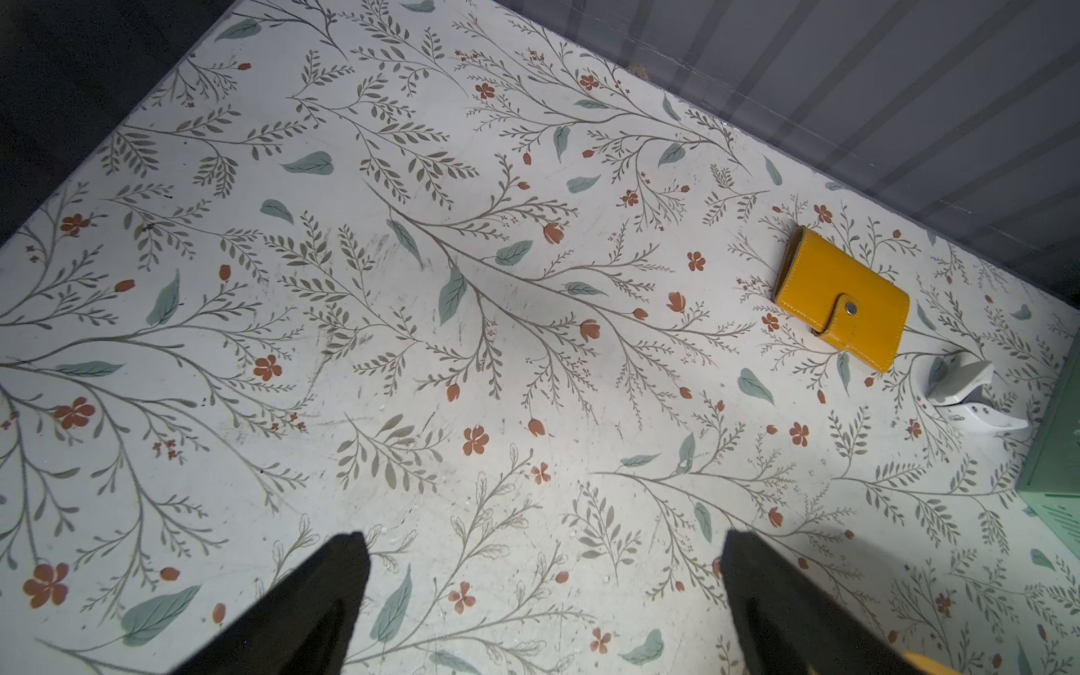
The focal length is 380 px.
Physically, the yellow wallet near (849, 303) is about 10.6 centimetres in length.
